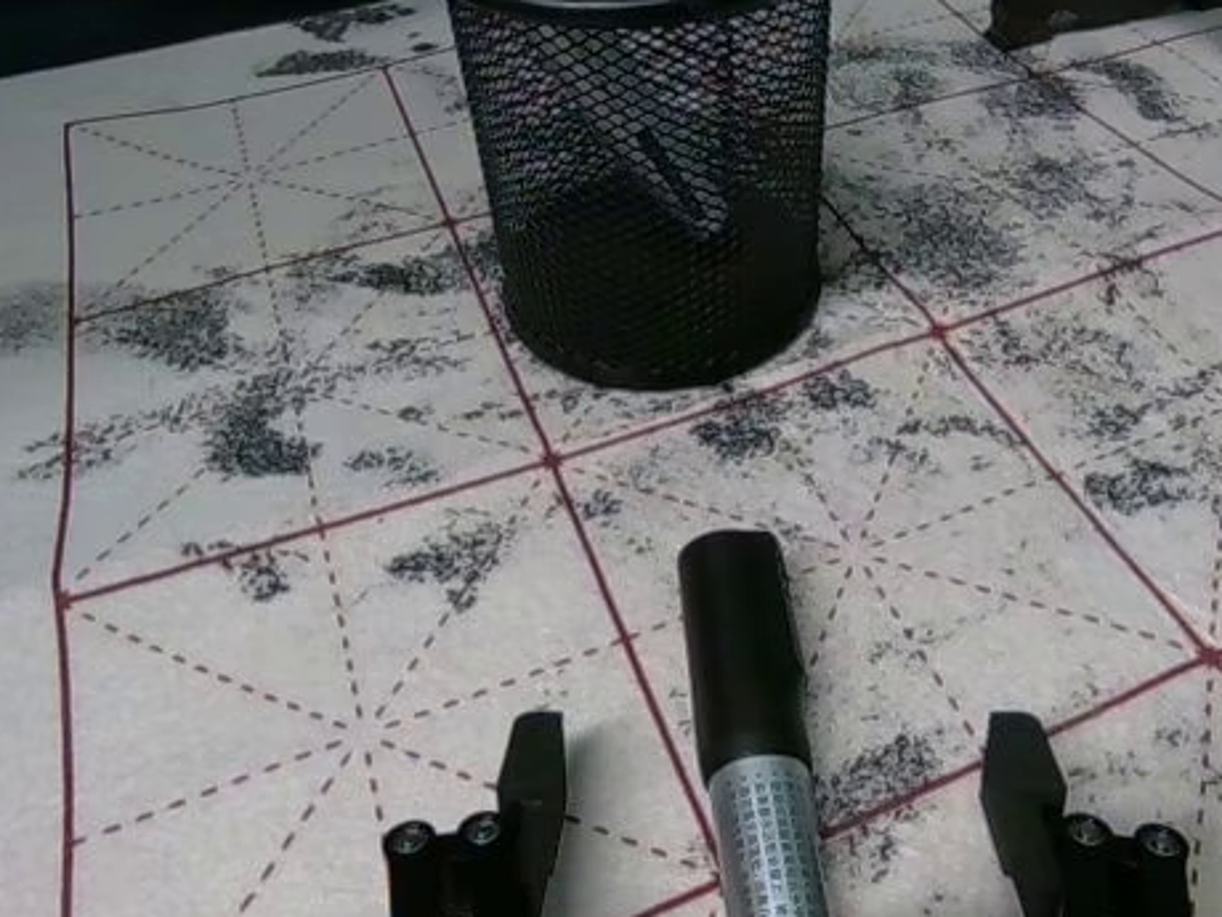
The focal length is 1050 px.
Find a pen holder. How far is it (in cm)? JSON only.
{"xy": [646, 107], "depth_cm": 20.2}
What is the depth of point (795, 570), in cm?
21.6
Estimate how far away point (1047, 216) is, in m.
0.299
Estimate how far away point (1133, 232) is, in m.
0.293
